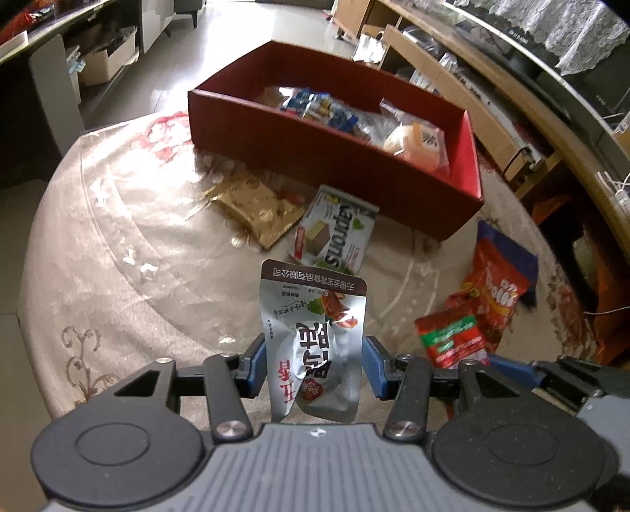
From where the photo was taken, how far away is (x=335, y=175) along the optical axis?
0.821ft

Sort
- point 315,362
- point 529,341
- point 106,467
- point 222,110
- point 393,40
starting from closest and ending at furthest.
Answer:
point 106,467, point 315,362, point 222,110, point 529,341, point 393,40

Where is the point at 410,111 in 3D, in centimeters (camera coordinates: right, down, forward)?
(12.3, -21.4, 33.1)

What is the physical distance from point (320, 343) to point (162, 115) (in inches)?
12.58

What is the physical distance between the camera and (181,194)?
0.774 feet

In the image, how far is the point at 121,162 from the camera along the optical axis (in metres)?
0.236

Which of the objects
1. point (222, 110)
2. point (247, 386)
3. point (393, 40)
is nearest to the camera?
point (247, 386)

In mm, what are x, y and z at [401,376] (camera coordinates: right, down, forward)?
(31, 38, 100)

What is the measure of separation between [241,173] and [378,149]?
0.421 ft

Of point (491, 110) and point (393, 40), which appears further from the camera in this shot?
point (393, 40)

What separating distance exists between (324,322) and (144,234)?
17.0 centimetres

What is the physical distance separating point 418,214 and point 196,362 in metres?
0.224

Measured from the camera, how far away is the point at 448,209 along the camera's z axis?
24.0 centimetres

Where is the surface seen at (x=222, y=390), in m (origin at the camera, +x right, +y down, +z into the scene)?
(-0.027, 0.034, 0.077)

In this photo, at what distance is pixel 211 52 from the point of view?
938 millimetres

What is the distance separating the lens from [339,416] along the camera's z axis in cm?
14.0

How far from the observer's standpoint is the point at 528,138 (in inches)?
15.41

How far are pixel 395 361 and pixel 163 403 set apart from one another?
0.274 feet

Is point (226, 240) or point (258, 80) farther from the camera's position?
point (258, 80)

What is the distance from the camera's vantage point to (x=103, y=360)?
163mm

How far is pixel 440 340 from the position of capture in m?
0.197

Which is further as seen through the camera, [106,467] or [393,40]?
[393,40]

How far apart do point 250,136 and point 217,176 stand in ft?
0.158
